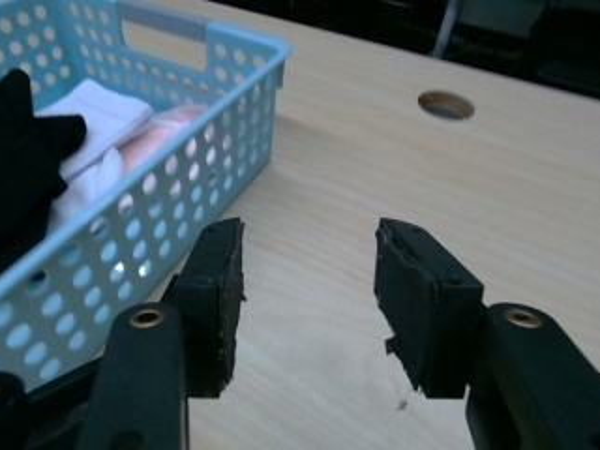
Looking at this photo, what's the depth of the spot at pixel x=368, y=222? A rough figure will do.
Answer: Maybe 27 cm.
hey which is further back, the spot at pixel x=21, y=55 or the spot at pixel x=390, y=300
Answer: Probably the spot at pixel x=21, y=55.
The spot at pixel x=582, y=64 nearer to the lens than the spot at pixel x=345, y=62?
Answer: No.
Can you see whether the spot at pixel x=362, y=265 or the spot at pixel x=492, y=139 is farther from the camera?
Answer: It's the spot at pixel x=492, y=139.
